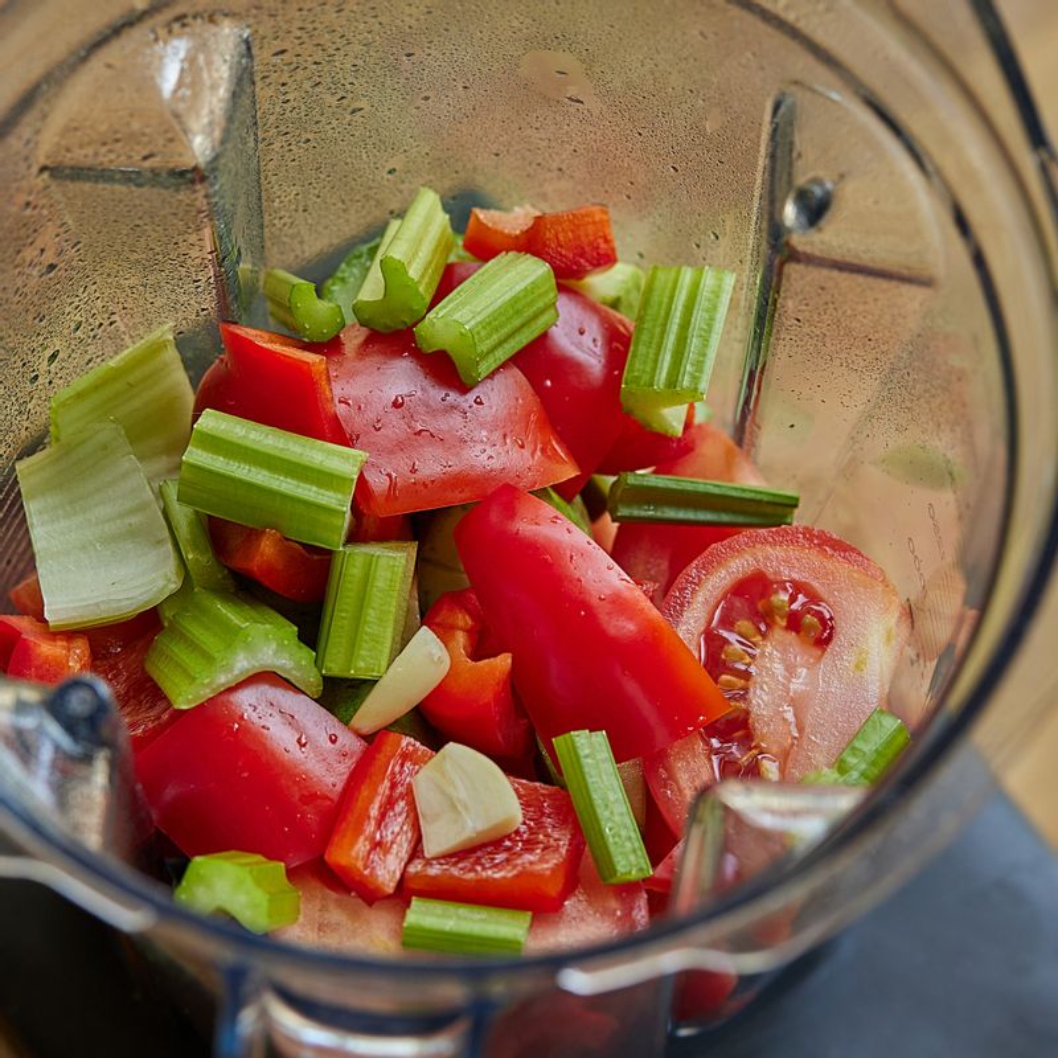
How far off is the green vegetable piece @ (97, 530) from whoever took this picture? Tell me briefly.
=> It's roughly 0.369 metres from the lens.
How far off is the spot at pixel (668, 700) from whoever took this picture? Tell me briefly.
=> It's roughly 0.355 metres from the lens.
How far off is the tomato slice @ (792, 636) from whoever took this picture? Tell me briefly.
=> It's roughly 0.372 metres from the lens.
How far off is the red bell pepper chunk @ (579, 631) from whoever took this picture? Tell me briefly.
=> It's roughly 0.356 metres from the lens.
